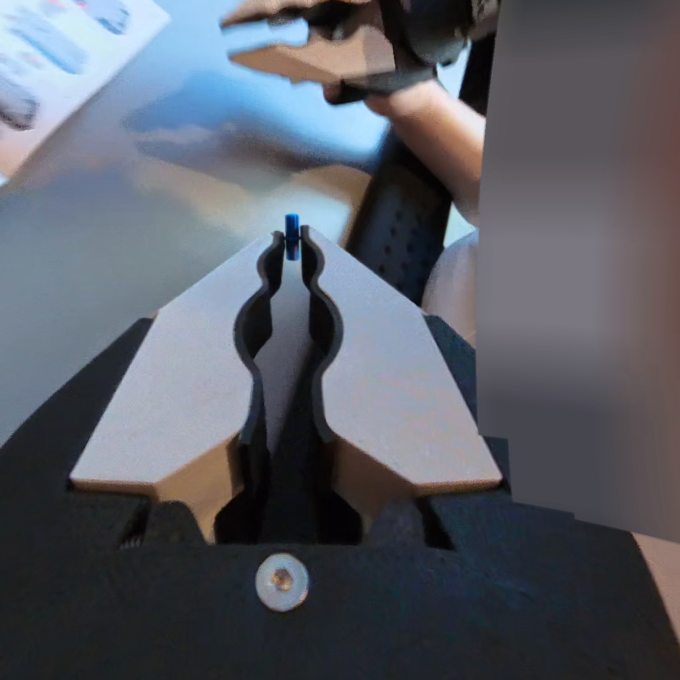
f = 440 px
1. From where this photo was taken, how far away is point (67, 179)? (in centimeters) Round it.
23 cm
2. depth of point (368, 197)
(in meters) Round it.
0.40 m
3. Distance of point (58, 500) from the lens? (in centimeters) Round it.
6 cm
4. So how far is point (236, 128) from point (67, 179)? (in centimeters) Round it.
14 cm
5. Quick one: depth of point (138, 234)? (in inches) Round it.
10 in
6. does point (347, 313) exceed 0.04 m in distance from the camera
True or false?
true
